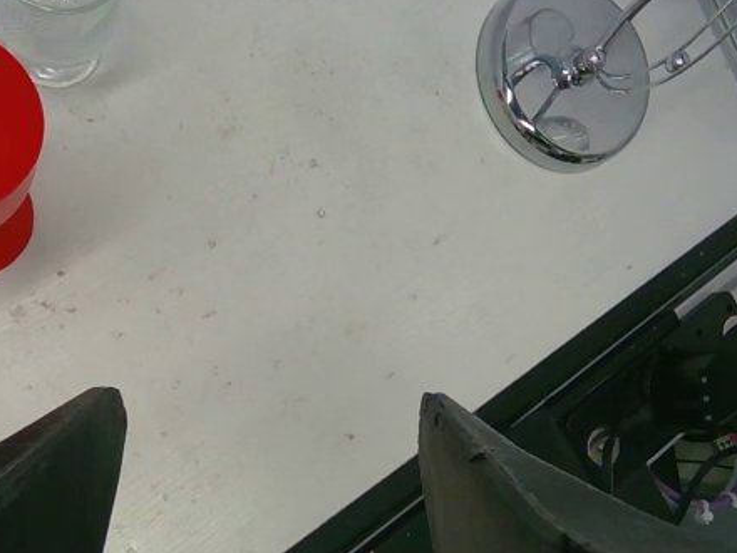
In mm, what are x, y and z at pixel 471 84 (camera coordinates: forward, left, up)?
(555, -74, 141)

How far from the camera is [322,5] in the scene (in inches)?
20.15

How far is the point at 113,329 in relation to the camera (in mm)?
426

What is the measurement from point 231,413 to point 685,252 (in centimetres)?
40.0

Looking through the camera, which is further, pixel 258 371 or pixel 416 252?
pixel 416 252

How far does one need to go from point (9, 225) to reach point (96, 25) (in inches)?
4.68

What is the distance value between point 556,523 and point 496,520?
0.014m

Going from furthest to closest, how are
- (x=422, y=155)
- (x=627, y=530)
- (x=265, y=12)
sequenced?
(x=422, y=155) → (x=265, y=12) → (x=627, y=530)

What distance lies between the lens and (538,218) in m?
0.566

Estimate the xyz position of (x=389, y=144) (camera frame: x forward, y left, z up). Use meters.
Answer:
(0.520, -0.013, 0.092)

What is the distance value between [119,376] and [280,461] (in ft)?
0.382

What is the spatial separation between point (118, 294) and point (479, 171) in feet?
0.906

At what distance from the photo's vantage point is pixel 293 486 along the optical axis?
18.15 inches

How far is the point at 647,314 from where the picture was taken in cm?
60.0

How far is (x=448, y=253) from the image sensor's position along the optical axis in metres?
0.530

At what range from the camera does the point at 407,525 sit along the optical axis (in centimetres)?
49.3

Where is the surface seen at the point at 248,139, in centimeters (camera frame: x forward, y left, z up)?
(47.7, 7.9, 8.9)

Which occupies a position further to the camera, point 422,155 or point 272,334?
point 422,155

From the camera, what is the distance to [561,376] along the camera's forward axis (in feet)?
1.838

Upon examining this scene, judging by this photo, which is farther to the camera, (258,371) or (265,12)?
(265,12)

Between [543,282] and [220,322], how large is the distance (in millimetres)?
250

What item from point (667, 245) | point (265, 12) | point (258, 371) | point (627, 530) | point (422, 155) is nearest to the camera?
point (627, 530)

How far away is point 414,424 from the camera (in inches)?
19.78
